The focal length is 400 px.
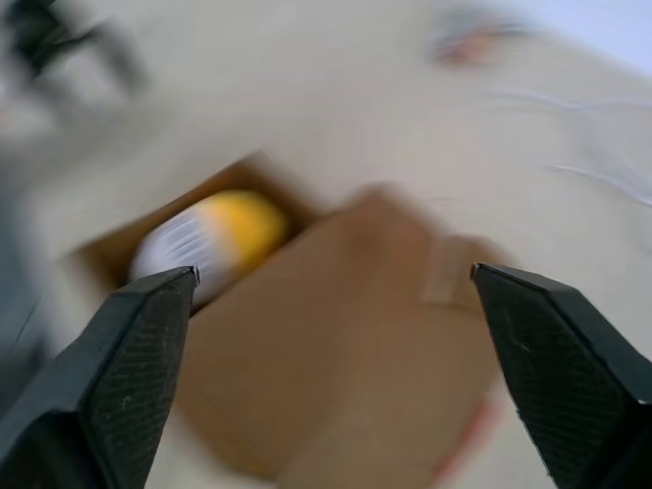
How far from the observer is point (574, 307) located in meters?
0.069

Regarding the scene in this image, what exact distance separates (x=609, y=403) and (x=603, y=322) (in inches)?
0.57

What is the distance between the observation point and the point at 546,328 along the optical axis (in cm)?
7.1

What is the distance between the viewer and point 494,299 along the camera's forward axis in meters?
0.092

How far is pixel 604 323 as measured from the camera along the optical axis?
0.066m

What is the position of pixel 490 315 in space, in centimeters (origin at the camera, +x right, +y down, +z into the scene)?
(4.1, 1.7, 9.3)

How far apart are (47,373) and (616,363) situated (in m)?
0.085

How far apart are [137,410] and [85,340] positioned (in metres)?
0.015

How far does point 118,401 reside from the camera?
2.39 inches

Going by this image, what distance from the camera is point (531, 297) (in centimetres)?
7.6

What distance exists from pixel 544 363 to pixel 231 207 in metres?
0.219

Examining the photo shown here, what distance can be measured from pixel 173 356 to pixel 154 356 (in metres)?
0.012

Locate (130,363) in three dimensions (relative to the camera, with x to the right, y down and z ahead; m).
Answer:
(-0.031, 0.020, 0.065)

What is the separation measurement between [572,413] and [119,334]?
0.076m

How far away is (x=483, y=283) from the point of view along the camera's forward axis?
98 mm

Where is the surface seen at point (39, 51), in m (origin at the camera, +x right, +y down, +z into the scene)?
(-0.222, -0.151, 0.309)

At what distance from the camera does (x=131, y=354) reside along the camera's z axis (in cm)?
6.5

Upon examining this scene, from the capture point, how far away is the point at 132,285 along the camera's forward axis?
8.2 cm
